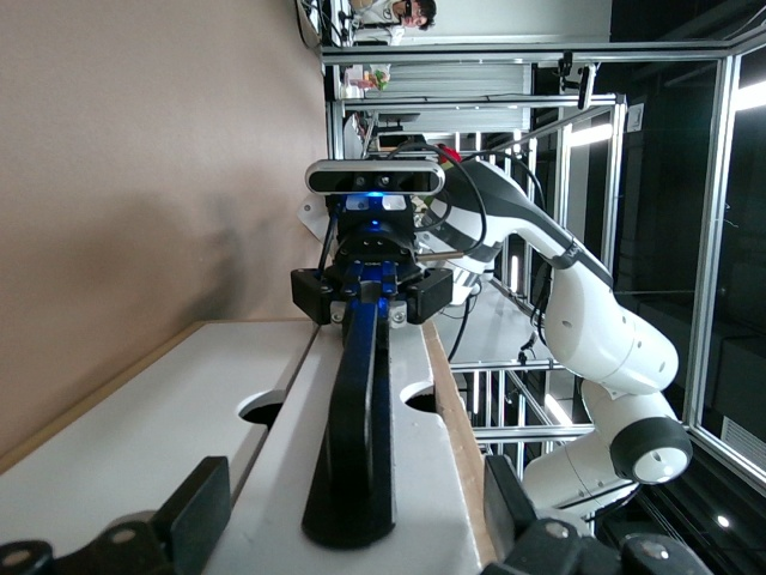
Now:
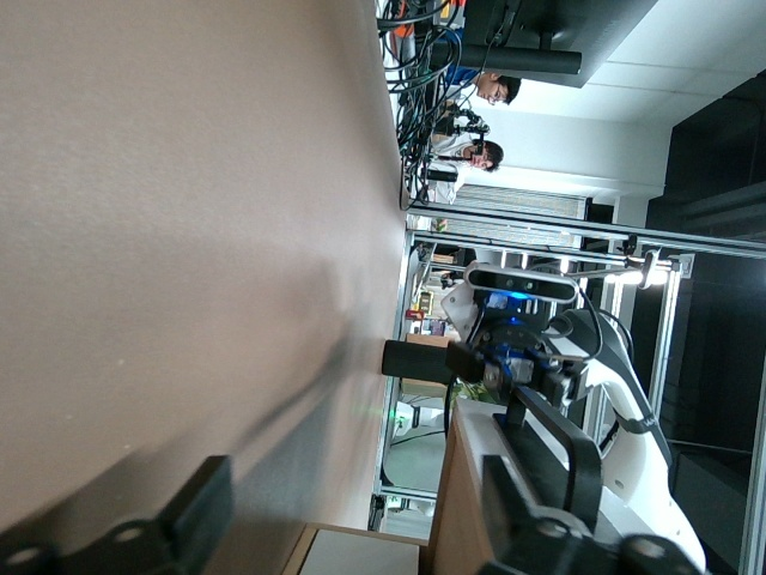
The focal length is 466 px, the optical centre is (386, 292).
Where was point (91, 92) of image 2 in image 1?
out of view
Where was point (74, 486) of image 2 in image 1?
out of view
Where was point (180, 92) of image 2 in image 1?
out of view
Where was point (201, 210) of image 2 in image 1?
out of view
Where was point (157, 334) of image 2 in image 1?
out of view
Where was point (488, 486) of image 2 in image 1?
on the gripper
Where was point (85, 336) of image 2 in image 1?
out of view
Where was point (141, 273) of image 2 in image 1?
out of view
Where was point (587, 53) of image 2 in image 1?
out of view
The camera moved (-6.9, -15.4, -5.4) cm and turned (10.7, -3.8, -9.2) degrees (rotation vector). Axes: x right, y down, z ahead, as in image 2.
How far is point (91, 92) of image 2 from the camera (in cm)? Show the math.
Same point in image 1: out of view, so can't triangulate
Depth by eye ≈ 11.1 cm
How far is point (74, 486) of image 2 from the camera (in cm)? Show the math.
Same point in image 1: out of view, so can't triangulate
Depth by eye ≈ 12.3 cm
